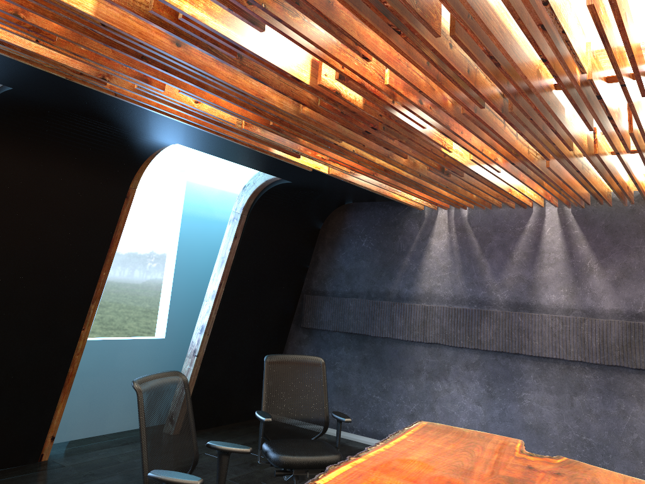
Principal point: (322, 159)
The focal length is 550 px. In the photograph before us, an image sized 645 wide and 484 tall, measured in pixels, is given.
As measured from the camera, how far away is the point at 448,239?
6934 millimetres

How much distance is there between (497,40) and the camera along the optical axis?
246cm

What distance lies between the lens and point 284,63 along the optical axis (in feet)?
9.76

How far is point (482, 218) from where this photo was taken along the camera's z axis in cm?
675

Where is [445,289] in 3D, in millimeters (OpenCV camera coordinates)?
(1516, 1605, 6799)

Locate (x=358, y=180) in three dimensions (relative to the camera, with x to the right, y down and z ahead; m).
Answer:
(0.38, 0.23, 5.80)

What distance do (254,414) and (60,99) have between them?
544cm

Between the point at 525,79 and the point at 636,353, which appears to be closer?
the point at 525,79

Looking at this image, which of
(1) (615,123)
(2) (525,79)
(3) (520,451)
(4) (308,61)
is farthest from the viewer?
(3) (520,451)

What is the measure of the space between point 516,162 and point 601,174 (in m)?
0.76

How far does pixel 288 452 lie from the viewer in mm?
4210

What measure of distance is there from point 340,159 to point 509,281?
2.87 m

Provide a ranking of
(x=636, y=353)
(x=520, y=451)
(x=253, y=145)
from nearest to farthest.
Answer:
(x=520, y=451) < (x=253, y=145) < (x=636, y=353)

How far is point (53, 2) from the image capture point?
244 centimetres

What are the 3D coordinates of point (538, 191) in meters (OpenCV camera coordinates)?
(2.18, 0.32, 5.57)

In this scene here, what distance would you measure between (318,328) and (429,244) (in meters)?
2.00

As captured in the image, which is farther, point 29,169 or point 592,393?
point 592,393

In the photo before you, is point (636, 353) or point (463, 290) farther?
point (463, 290)

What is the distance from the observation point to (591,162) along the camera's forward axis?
169 inches

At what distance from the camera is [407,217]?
7.33 metres

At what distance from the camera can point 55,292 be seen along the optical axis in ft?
16.7

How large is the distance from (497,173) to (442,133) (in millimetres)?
1375

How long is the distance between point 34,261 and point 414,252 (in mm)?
4387
